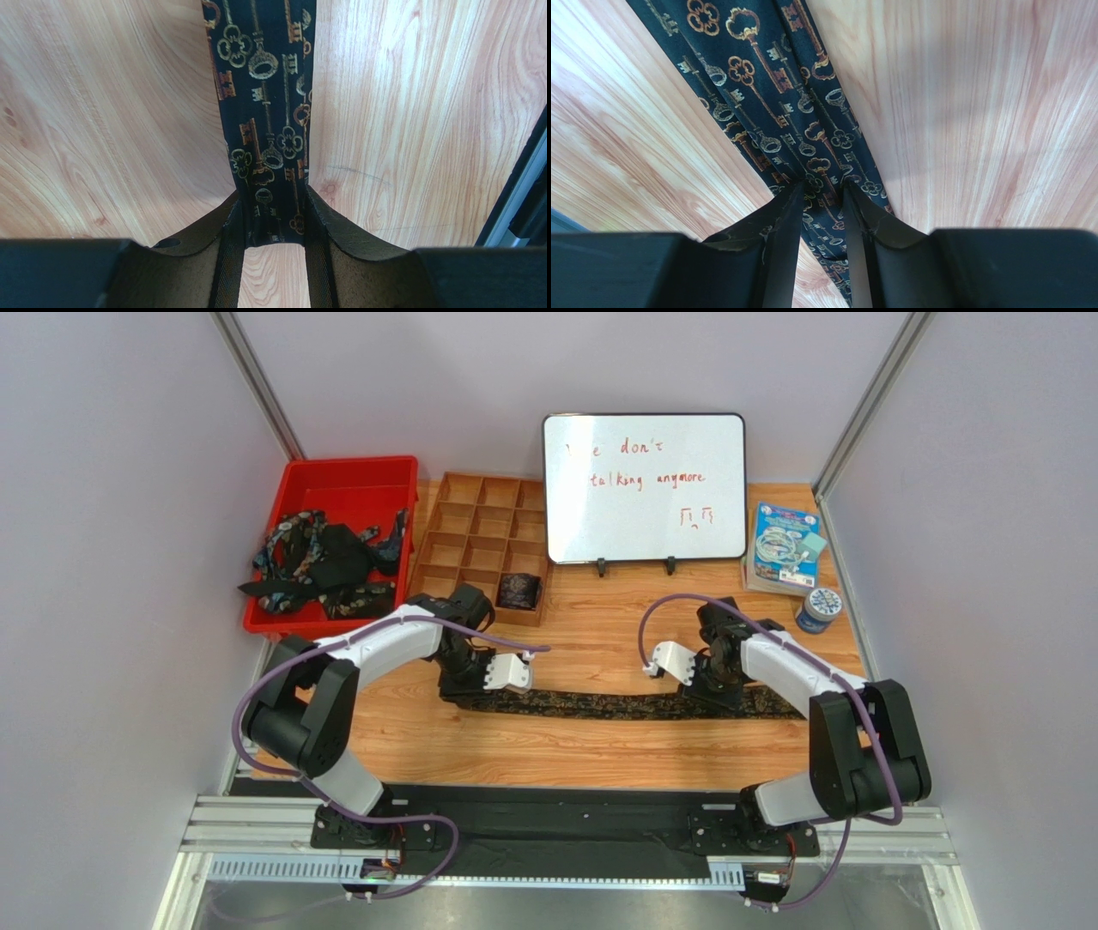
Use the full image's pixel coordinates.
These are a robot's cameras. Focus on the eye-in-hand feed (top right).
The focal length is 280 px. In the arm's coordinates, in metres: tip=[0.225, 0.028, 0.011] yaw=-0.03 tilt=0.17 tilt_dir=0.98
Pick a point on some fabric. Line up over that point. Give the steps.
Fabric: at (763, 83)
Spot straight below the gripper: (820, 184)
Error right in the image ≈ -0.021 m
Error up in the image ≈ 0.061 m
Image right, in the arm's axes = (cos(yaw), sin(yaw)) = (cos(-0.03), sin(-0.03)) = (1.000, -0.030)
Image up, in the arm's axes = (-sin(yaw), cos(yaw)) = (0.030, 1.000)
Move = error right × image right + error up × image up = -0.021 × (1.000, -0.030) + 0.061 × (0.030, 1.000) = (-0.019, 0.062) m
Goal = tip + move = (0.225, 0.028) + (-0.019, 0.062) = (0.206, 0.090) m
Distance to move = √((-0.019)² + 0.062²) = 0.065 m
Already lined up (within 0.02 m)? 0.065 ≥ 0.02, so no
